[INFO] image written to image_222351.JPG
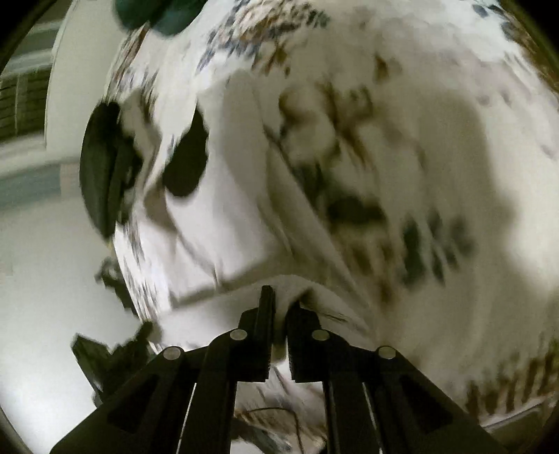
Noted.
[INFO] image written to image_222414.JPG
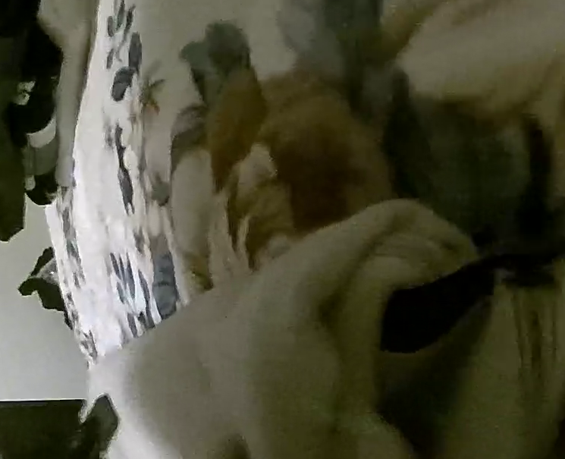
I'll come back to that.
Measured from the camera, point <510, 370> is three inches away.
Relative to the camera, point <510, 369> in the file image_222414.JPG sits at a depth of three inches.
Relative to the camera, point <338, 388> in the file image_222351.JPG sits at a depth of two inches.
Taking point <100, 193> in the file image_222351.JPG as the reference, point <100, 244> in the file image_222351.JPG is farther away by forty-eight inches.
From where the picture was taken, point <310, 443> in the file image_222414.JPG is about three inches away.
